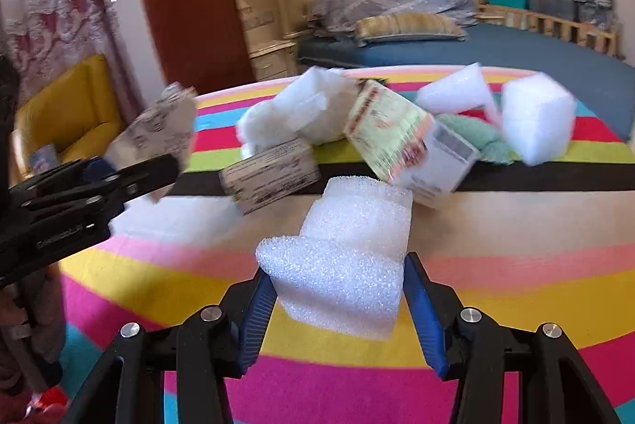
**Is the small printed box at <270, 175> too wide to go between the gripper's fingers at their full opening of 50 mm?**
No

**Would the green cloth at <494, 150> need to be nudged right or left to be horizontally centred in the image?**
Left

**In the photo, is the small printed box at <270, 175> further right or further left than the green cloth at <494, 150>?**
Left

